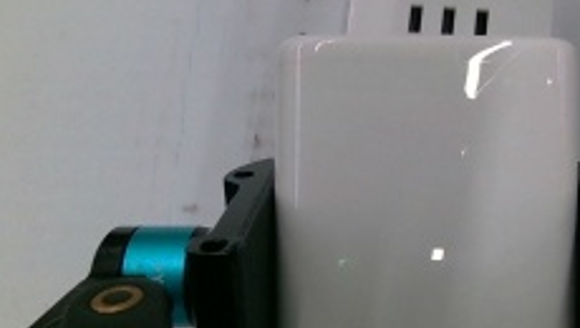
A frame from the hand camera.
How do the white plug adapter at <427, 200> and the point at <180, 152> compare, which is closer to the camera?
Answer: white plug adapter at <427, 200>
How do the point at <523, 256> and the point at <273, 18> compare, which is closer to the camera?
Answer: point at <523, 256>
How do the point at <414, 97> and the point at <51, 200> compare, which is closer to the camera?
Answer: point at <414, 97>
